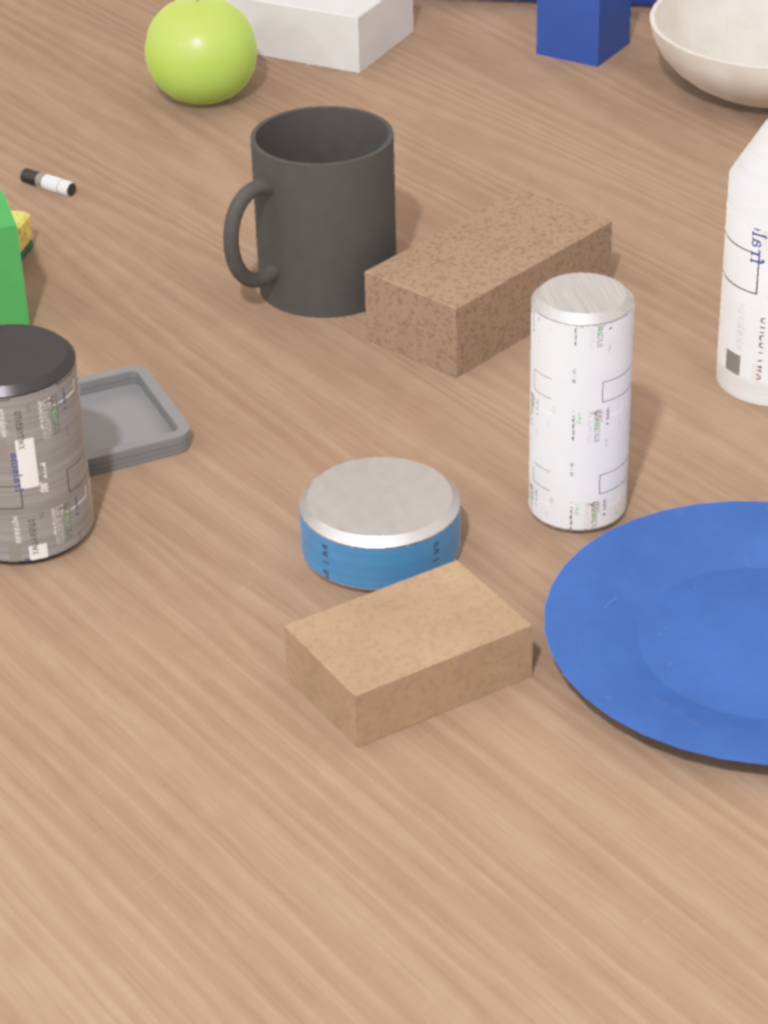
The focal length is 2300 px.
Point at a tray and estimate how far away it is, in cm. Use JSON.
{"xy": [129, 420], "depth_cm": 134.4}
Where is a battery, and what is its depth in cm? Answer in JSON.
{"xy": [48, 182], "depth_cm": 160.5}
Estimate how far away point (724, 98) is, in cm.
168.4
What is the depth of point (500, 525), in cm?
124.9
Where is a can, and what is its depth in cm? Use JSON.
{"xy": [379, 522], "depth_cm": 119.1}
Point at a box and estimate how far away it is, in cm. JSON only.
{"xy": [480, 280], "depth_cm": 138.3}
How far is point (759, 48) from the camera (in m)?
1.778
